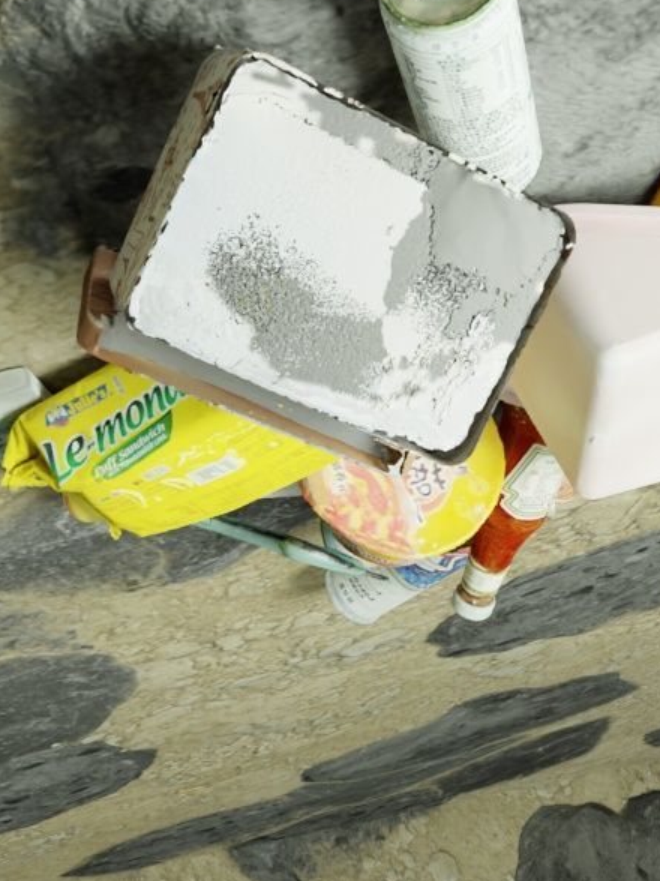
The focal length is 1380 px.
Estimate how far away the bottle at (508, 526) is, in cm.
103.6
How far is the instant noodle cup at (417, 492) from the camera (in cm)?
99.3
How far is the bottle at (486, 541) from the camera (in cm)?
111.9
